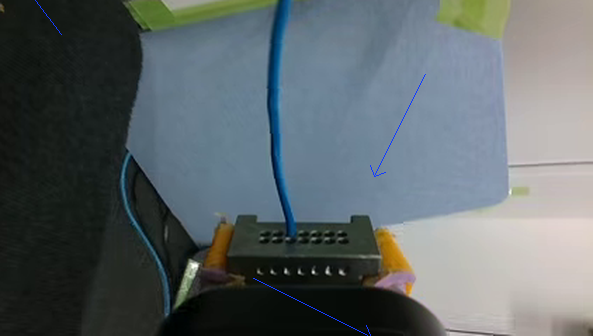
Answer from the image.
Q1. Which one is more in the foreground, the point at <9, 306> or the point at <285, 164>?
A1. the point at <9, 306>

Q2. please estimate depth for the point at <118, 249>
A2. 752 millimeters

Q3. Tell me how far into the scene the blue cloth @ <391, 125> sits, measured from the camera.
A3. 715 millimeters

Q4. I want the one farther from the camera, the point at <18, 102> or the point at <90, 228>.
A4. the point at <90, 228>

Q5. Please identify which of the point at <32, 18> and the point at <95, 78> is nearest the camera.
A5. the point at <32, 18>

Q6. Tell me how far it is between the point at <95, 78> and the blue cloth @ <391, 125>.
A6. 451 millimeters

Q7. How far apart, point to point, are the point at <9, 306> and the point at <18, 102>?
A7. 191 millimeters

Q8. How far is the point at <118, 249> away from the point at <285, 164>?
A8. 332 millimeters

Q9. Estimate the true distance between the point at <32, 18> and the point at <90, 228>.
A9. 227 millimeters

